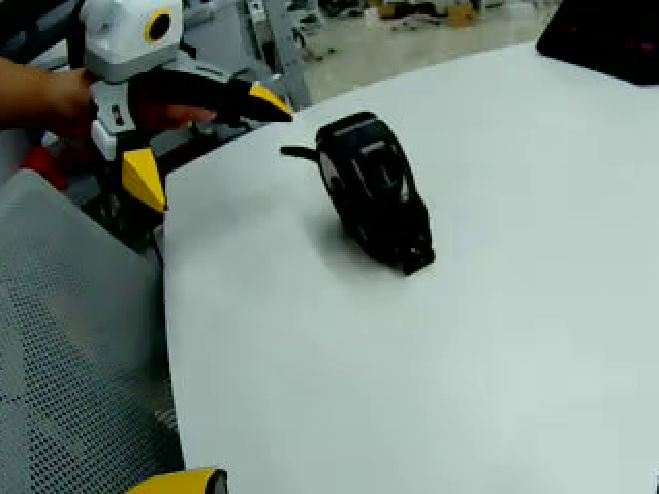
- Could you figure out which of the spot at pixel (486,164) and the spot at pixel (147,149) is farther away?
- the spot at pixel (486,164)
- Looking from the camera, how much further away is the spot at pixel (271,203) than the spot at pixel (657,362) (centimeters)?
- about 23.9 cm
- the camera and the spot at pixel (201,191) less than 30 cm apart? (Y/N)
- N
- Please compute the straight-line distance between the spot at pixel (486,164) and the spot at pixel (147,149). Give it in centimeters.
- about 27.0 cm
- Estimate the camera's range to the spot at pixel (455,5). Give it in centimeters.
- about 377.5 cm
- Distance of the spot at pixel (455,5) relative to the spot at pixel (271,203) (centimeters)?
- about 430.7 cm
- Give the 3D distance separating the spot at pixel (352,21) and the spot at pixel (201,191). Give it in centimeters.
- about 515.6 cm
